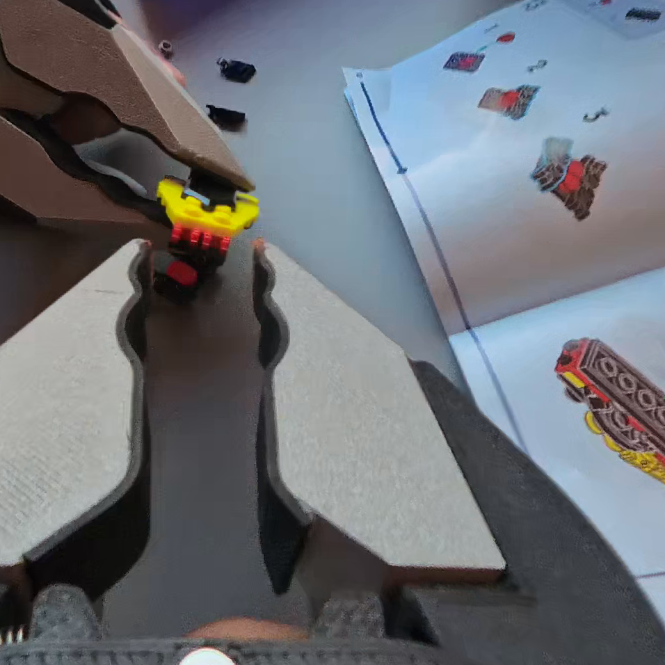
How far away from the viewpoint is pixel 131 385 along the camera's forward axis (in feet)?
0.280

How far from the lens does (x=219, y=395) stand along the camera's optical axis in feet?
0.638

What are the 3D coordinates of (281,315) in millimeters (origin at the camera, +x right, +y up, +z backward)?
(-11, 4, -106)

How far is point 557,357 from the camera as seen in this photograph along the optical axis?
0.551 ft

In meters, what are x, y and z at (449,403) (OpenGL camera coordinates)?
(0.016, -0.010, -0.093)

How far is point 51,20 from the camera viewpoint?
15.5cm

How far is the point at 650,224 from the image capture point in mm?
168

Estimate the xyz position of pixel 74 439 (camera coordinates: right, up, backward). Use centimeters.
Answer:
(-3.7, -1.5, -7.4)

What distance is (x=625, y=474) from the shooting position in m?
0.153

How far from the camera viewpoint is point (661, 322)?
16.5cm

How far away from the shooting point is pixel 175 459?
188 mm

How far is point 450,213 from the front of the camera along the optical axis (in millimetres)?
174
